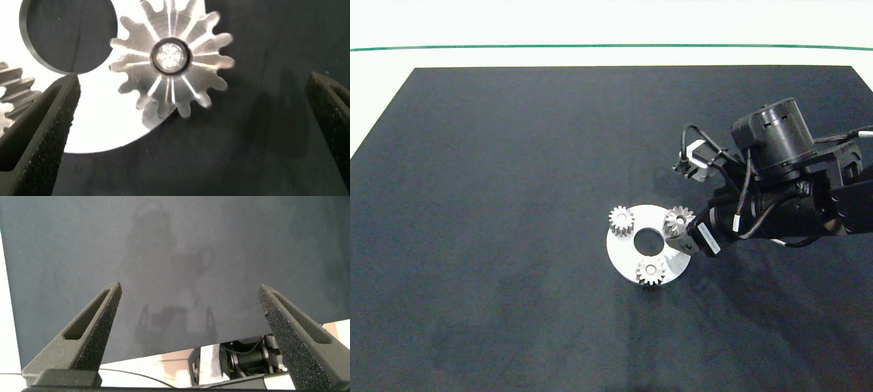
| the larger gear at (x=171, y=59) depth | 111 mm |
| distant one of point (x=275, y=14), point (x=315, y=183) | Point (x=315, y=183) |
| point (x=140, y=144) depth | 166 mm |
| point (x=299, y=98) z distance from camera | 158 mm |
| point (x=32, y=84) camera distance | 148 mm |
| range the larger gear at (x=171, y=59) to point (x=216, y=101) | 56 mm |
